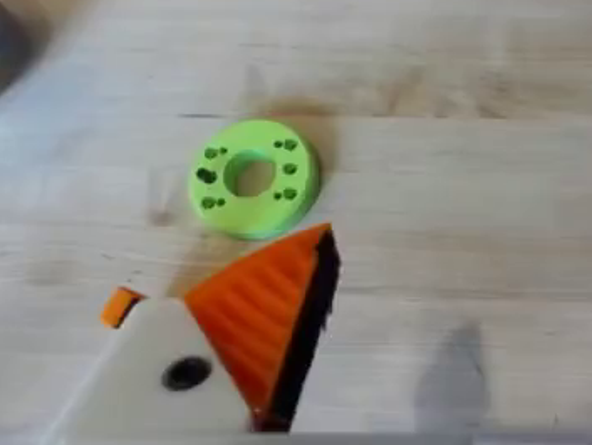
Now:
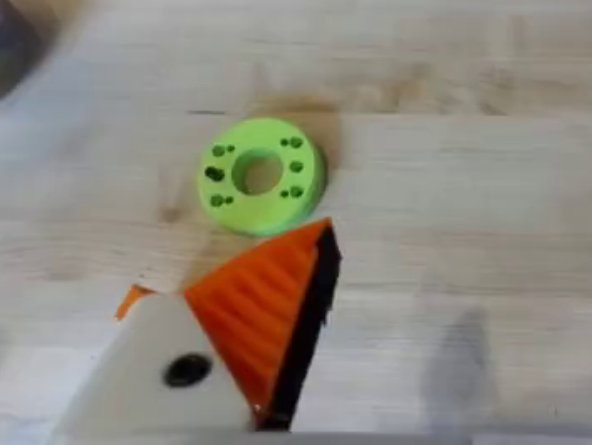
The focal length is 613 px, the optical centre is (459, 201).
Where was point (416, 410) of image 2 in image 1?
[412, 417]
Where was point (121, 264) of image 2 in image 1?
[108, 268]
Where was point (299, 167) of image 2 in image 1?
[293, 169]
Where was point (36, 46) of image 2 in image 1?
[28, 50]
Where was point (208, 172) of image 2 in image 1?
[200, 174]
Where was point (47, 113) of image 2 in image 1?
[38, 116]
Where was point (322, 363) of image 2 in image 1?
[314, 370]
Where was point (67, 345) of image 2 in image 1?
[50, 351]
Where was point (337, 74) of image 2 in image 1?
[333, 78]
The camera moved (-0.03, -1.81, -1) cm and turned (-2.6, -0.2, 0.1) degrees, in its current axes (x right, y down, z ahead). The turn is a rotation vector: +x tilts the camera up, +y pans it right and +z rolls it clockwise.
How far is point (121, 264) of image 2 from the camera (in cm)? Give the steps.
Match in image 1: (108, 268)
Lens distortion: small
With the camera's turn undone = (108, 268) rotated by (2.6, 0.2, -0.1) degrees = (112, 240)
Parallax in y = 240 - 264 = -24 px
Pixels from centre = 240 - 201 = 39 px
Depth = (focal length * move down - pixels from centre * move ahead) / parallax = (613 * (-1.81) - 39 * (-1)) / (-24) = (-1109.53 - (-39)) / (-24) = -1070.53 / (-24) = 44.6 cm
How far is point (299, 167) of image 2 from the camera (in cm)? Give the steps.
Match in image 1: (293, 169)
Lens distortion: small
With the camera's turn undone = (293, 169) rotated by (2.6, 0.2, -0.1) degrees = (295, 141)
Parallax in y = 141 - 167 = -26 px
Pixels from centre = 141 - 201 = -60 px
Depth = (focal length * move down - pixels from centre * move ahead) / parallax = (613 * (-1.81) - (-60) * (-1)) / (-26) = (-1109.53 - 60) / (-26) = -1169.53 / (-26) = 45.0 cm
